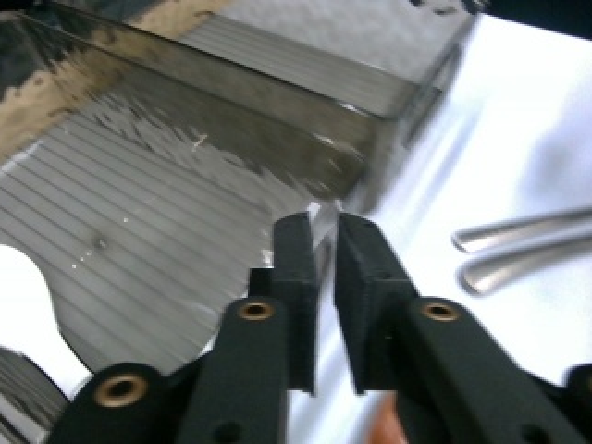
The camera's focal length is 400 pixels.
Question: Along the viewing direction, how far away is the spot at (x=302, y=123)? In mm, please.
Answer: approximately 218mm

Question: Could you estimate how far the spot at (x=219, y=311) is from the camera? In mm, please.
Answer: approximately 213mm

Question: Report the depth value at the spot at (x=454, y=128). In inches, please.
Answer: approximately 11.8in

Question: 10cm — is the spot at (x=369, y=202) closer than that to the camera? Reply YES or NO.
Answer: NO

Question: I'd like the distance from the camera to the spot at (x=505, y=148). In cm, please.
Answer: approximately 28.8cm

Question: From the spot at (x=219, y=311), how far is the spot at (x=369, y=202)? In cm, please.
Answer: approximately 10.8cm

